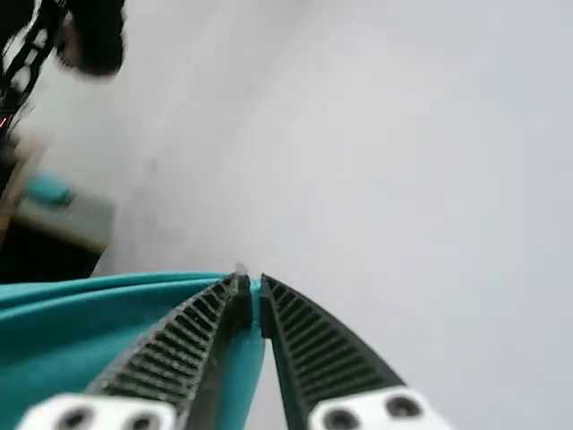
Input: What is the range offset of the point at (337, 98) behind the point at (471, 47)? Give it in meters. Return JSON.
Output: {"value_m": 0.147}
Input: Could you estimate how far the point at (424, 365) is from the camera? Give it in meters. Return JSON.
Output: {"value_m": 0.352}
Input: distance from the point at (338, 79) to the point at (174, 21)? Give it in meters. Return JSON.
Output: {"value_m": 0.646}
Input: Which lies at a shorter distance from the camera: the point at (338, 79) or the point at (417, 177)? Return JSON.
Output: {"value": "point at (417, 177)"}
Input: Is the separation between the point at (174, 21) and the camera under 3 meters? Return JSON.
Output: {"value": true}
Input: How far from the camera would you say the point at (413, 370) is? Give it in meters. Return JSON.
Output: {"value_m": 0.358}
Input: What is the true 3D distance from the point at (417, 177) to the point at (413, 370)? Give it in meters. Return JSON.
Output: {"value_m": 0.189}
